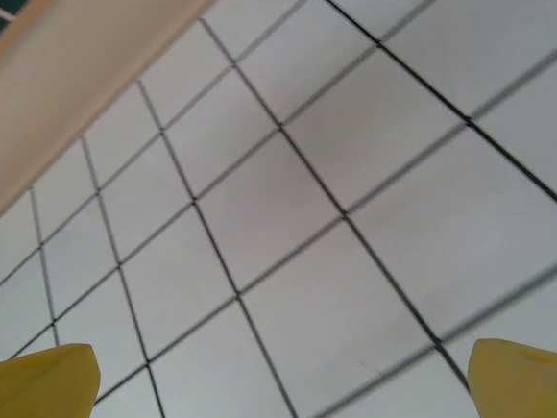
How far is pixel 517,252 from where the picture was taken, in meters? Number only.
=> 0.211
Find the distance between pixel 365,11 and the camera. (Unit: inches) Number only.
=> 12.5
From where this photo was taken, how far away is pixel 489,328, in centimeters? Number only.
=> 20.5
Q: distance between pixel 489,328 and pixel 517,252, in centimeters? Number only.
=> 4.5
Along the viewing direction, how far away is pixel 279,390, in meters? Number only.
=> 0.247
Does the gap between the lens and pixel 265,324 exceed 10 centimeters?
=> yep
